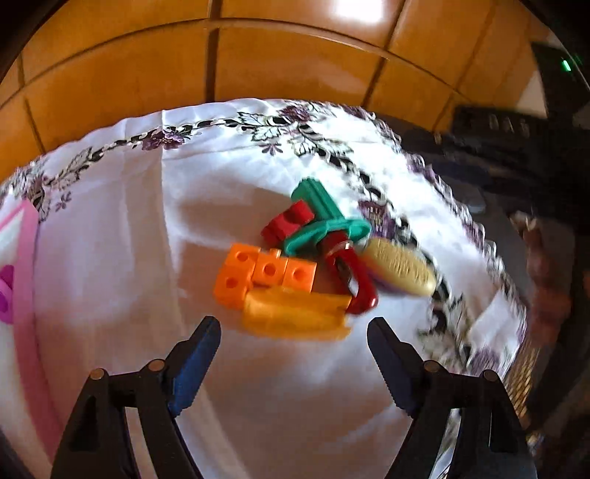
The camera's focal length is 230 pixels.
What depth does the camera see the white embroidered cloth near <111, 258> at in centimetres? Reply in plain English.

13.9 centimeters, roughly.

Along the viewing direction, how far away is the red block near <288, 223> in centimetres? Reply in plain English.

Roughly 15.3 centimeters.

distance from camera to the spot at pixel <217, 227> in centimetres? Reply in plain English.

Roughly 17.9 centimeters.

Say the depth of the spot at pixel <305, 299>. In centimetres, please. Reply in plain English.

Depth: 14.0 centimeters.

